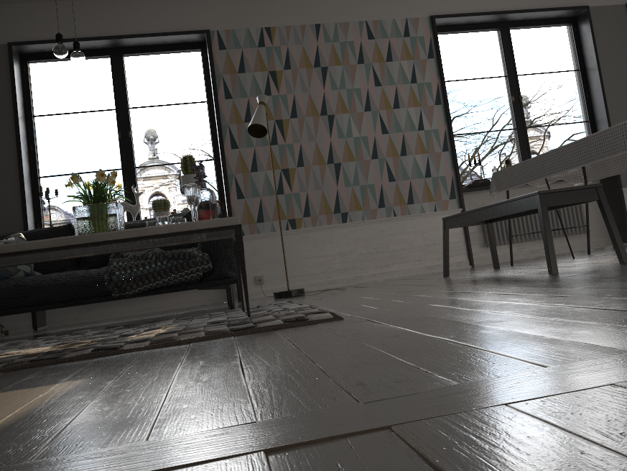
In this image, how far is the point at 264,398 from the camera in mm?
1127

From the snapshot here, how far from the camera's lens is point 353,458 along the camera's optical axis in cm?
72

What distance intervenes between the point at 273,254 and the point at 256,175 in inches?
30.3

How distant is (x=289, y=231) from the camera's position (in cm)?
608

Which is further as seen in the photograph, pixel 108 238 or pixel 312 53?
pixel 312 53

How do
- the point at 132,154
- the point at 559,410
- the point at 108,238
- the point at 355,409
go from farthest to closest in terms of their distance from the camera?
1. the point at 132,154
2. the point at 108,238
3. the point at 355,409
4. the point at 559,410

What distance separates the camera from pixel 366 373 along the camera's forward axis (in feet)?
3.97

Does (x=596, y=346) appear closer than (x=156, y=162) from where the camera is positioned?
Yes

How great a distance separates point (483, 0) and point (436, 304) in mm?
5078

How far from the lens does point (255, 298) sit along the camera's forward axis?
5987 mm

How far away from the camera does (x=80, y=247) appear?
297 cm

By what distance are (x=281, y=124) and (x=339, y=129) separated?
578 millimetres

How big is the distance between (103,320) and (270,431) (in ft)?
17.6

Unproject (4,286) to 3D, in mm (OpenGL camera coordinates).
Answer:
(-1975, -323, -4152)

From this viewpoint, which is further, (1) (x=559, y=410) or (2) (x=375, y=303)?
(2) (x=375, y=303)

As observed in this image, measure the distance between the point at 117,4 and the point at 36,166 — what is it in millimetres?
1709

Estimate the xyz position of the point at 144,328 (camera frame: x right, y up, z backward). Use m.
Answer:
(-0.88, -0.48, -3.36)

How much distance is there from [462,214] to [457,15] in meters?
2.94

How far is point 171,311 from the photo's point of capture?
5689 mm

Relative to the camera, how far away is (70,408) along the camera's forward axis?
1.30 metres

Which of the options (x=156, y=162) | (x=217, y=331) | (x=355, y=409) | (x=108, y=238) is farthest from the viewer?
(x=156, y=162)

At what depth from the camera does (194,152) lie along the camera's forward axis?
1449 inches

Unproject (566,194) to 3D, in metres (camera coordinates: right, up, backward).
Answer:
(1.39, 0.23, -3.45)
